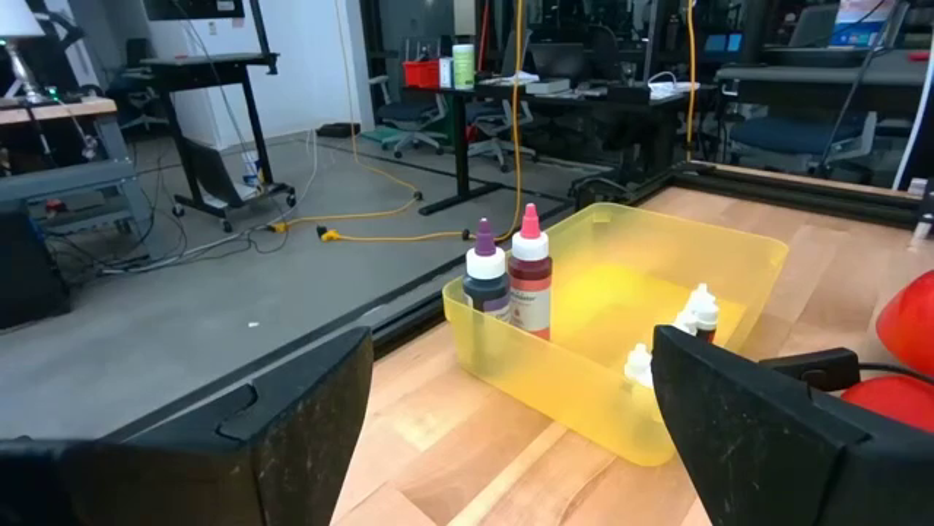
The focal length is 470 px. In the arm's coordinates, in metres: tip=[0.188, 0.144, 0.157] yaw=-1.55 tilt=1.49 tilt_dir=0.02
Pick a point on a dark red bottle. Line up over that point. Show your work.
Dark red bottle: pixel (529, 275)
Going straight down, the gripper lands: below the picture
Error right in the picture ≈ 0.032 m
Error up in the picture ≈ 0.232 m
Picture right, in the arm's axes = (cos(yaw), sin(yaw)) = (cos(-1.55), sin(-1.55)) = (0.021, -1.000)
Picture up, in the arm's axes = (-sin(yaw), cos(yaw)) = (1.000, 0.021)
Move = error right · picture right + error up · picture up = 0.032 · (0.021, -1.000) + 0.232 · (1.000, 0.021) = (0.233, -0.027) m
Target = tip + move = (0.188, 0.144) + (0.233, -0.027) = (0.421, 0.117) m
Length of the move = √(0.233² + (-0.027)²) = 0.235 m
Lined up already (within 0.02 m)? 0.235 ≥ 0.02, so no
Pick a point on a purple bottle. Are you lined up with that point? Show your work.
Purple bottle: pixel (486, 271)
Going straight down, the gripper lands: below the picture
Error right in the picture ≈ -0.001 m
Error up in the picture ≈ 0.212 m
Picture right, in the arm's axes = (cos(yaw), sin(yaw)) = (cos(-1.55), sin(-1.55)) = (0.021, -1.000)
Picture up, in the arm's axes = (-sin(yaw), cos(yaw)) = (1.000, 0.021)
Move = error right · picture right + error up · picture up = -0.001 · (0.021, -1.000) + 0.212 · (1.000, 0.021) = (0.212, 0.005) m
Target = tip + move = (0.188, 0.144) + (0.212, 0.005) = (0.400, 0.149) m
Length of the move = √(0.212² + 0.005²) = 0.212 m
Lined up (within 0.02 m)? 0.212 ≥ 0.02, so no
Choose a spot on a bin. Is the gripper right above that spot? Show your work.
Bin: pixel (585, 395)
Going straight down, the gripper lands: below the picture
Error right in the picture ≈ 0.060 m
Error up in the picture ≈ 0.144 m
Picture right, in the arm's axes = (cos(yaw), sin(yaw)) = (cos(-1.55), sin(-1.55)) = (0.021, -1.000)
Picture up, in the arm's axes = (-sin(yaw), cos(yaw)) = (1.000, 0.021)
Move = error right · picture right + error up · picture up = 0.060 · (0.021, -1.000) + 0.144 · (1.000, 0.021) = (0.145, -0.057) m
Target = tip + move = (0.188, 0.144) + (0.145, -0.057) = (0.333, 0.087) m
Length of the move = √(0.145² + (-0.057)²) = 0.156 m
Lined up (within 0.02 m)? 0.156 ≥ 0.02, so no
